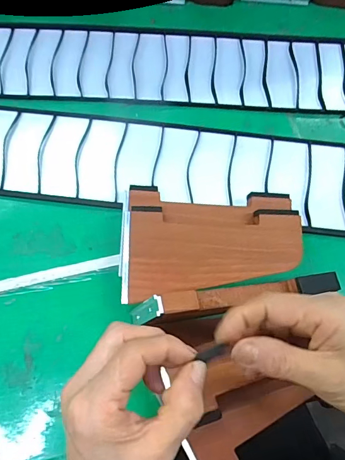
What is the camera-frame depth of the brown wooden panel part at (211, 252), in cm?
34.8
